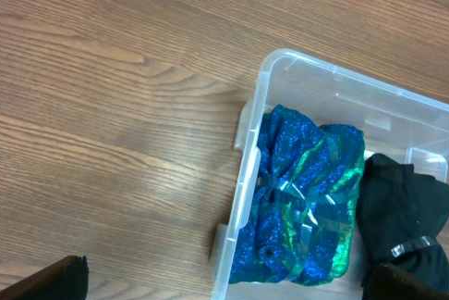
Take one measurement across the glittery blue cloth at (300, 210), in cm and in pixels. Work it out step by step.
Real size ≈ 18.7 cm
Endpoints: (286, 280), (318, 127)
Size in pixels = √((318 - 286)² + (280 - 127)²) = 156 px
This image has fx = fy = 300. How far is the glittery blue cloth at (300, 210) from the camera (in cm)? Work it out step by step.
Distance from the camera = focal length × real size / size in pixels = 300 × 18.7 / 156 = 36.0 cm
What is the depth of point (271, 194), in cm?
34.7
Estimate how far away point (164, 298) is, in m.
0.38
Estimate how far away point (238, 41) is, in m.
0.42
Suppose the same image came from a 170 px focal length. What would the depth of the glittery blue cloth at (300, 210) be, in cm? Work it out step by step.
Distance from the camera = focal length × real size / size in pixels = 170 × 18.7 / 156 = 20.4 cm
